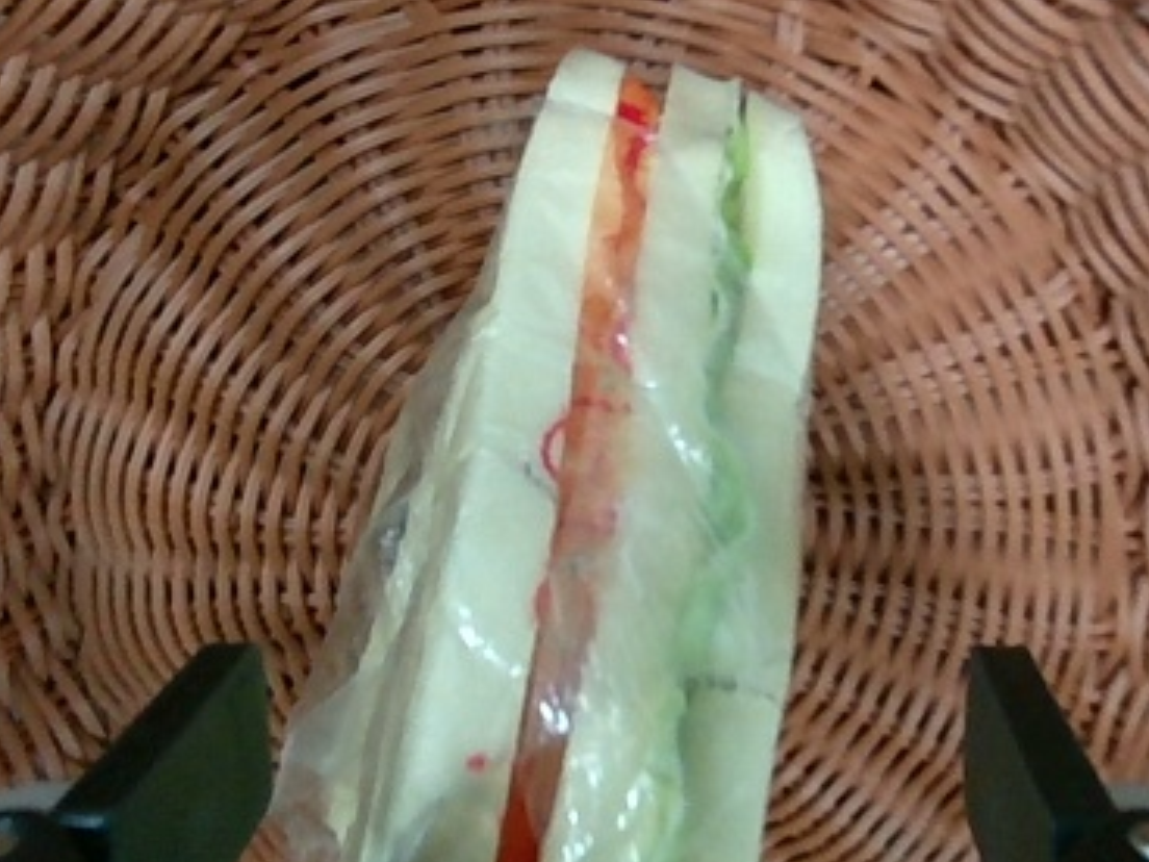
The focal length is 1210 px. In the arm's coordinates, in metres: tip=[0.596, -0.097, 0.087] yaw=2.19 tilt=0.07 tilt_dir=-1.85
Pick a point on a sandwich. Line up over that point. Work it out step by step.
Sandwich: pixel (526, 779)
Spot straight below the gripper: (627, 666)
Offset right in the picture ≈ -0.007 m
Offset up in the picture ≈ 0.002 m
Picture right, in the arm's axes = (cos(yaw), sin(yaw)) = (cos(2.19), sin(2.19)) = (-0.580, 0.814)
Picture up, in the arm's axes = (-sin(yaw), cos(yaw)) = (-0.814, -0.580)
Move = offset right · picture right + offset up · picture up = -0.007 · (-0.580, 0.814) + 0.002 · (-0.814, -0.580) = (0.002, -0.007) m
New position = tip + move = (0.596, -0.097) + (0.002, -0.007) = (0.598, -0.104) m
Length of the move = √(0.002² + (-0.007)²) = 0.007 m
Lined up before moving (within 0.02 m)? 0.007 < 0.02, so yes
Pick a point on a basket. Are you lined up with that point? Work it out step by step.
Basket: pixel (117, 185)
Spot straight below the gripper: (627, 666)
Offset right in the picture ≈ -0.106 m
Offset up in the picture ≈ 0.063 m
Picture right, in the arm's axes = (cos(yaw), sin(yaw)) = (cos(2.19), sin(2.19)) = (-0.580, 0.814)
Picture up, in the arm's axes = (-sin(yaw), cos(yaw)) = (-0.814, -0.580)
Move = offset right · picture right + offset up · picture up = -0.106 · (-0.580, 0.814) + 0.063 · (-0.814, -0.580) = (0.010, -0.123) m
New position = tip + move = (0.596, -0.097) + (0.010, -0.123) = (0.606, -0.220) m
Length of the move = √(0.010² + (-0.123)²) = 0.123 m
Lined up (within 0.02 m)? 0.123 ≥ 0.02, so no
